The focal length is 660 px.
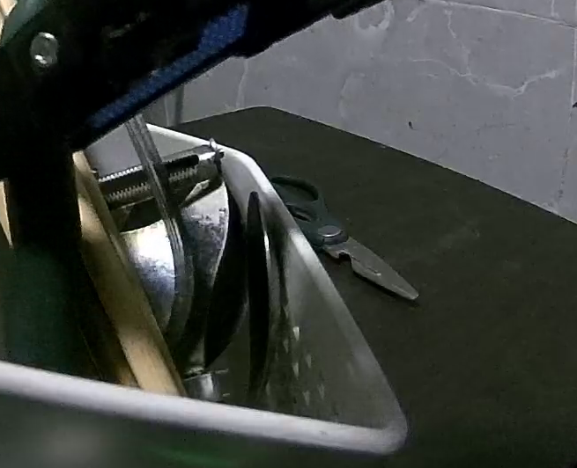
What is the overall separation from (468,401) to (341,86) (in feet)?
1.342

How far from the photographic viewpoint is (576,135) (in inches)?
17.84

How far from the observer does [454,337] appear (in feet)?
1.141

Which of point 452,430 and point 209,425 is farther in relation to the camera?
point 452,430

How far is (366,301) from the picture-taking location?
1.243ft

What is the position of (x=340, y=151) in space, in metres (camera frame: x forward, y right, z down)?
(0.604, 0.049, -0.075)

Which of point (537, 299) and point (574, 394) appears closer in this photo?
point (574, 394)

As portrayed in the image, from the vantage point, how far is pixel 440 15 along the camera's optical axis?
1.703 feet

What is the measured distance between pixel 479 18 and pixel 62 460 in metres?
0.498

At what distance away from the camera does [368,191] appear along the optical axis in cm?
52.5

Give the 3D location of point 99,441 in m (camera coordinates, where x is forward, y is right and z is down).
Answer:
(0.070, -0.021, 0.023)

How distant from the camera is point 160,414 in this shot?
70 mm

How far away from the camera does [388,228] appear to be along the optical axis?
465 millimetres

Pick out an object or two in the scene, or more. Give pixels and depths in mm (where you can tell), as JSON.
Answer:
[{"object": "metal ladle", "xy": [187, 260]}, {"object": "white perforated utensil basket", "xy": [90, 419], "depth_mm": 68}, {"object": "dark green handle", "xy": [41, 296]}]

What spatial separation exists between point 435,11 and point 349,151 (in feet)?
0.512

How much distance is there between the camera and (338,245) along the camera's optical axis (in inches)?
16.77

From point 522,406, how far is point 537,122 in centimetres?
25.8

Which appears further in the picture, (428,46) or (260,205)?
(428,46)
